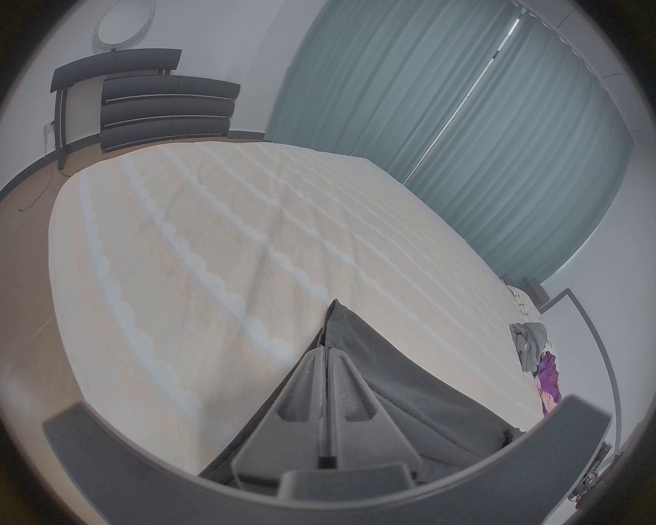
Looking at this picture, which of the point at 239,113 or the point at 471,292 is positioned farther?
the point at 239,113

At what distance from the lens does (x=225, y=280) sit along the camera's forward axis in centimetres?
14.9

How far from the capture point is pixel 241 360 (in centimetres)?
11.6

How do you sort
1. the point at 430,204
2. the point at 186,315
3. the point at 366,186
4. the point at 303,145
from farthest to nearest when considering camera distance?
the point at 303,145
the point at 430,204
the point at 366,186
the point at 186,315

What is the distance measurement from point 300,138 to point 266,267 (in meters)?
2.03

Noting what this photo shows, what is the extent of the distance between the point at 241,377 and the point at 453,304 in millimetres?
410

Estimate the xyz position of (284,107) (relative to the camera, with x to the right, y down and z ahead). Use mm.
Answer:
(-484, -1719, 1538)

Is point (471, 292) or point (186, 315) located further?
point (471, 292)

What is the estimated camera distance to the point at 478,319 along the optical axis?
1.176 feet

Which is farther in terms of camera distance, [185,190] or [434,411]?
[185,190]

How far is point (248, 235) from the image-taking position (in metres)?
0.20

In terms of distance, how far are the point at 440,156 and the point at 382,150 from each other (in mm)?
486

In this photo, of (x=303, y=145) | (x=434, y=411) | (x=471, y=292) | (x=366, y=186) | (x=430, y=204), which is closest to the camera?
(x=434, y=411)

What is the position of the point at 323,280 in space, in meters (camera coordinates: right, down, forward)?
(-0.005, 0.021, 0.208)

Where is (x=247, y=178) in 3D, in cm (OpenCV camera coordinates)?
(-14.2, -14.9, 27.8)

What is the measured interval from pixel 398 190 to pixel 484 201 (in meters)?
0.90

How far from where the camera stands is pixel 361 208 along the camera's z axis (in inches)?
16.32

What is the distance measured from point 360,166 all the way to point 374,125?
841 mm

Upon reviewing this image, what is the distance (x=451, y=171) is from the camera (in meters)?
1.10

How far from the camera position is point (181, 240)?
0.486 feet

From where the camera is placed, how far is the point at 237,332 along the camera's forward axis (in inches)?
4.98

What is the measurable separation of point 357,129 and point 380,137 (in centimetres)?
22.7

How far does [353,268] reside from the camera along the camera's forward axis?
24.8 cm
